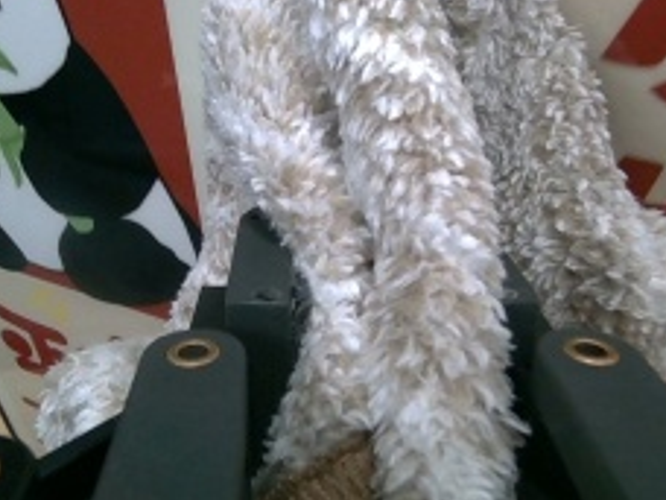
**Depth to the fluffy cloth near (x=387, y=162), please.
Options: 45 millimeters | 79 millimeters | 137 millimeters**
79 millimeters

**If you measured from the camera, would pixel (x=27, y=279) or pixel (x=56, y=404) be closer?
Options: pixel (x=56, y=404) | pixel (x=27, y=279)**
pixel (x=56, y=404)

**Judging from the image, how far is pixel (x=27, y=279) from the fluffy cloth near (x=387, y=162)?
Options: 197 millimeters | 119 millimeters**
197 millimeters

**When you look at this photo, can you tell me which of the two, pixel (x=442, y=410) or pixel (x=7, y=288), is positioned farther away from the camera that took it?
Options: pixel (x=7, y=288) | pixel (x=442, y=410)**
pixel (x=7, y=288)

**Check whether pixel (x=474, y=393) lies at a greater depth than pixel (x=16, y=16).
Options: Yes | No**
No

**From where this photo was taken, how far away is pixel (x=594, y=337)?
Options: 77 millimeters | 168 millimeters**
77 millimeters

